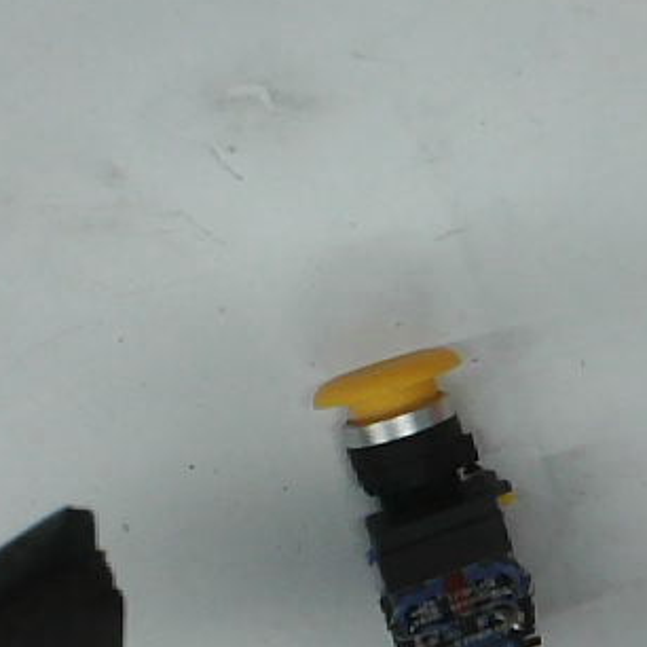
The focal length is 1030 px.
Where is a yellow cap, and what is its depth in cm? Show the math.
Pixel: (381, 390)
Edge pixels: (332, 407), (455, 366)
Size in the image = sqrt((455 - 332)^2 + (407 - 366)^2) = 130 px
Physical size: about 3.1 cm
Depth = focal length * physical size / size in the image = 1030 * 3.1 / 130 = 24.6 cm
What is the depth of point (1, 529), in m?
0.265
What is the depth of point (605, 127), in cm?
29.0
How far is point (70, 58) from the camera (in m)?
0.272
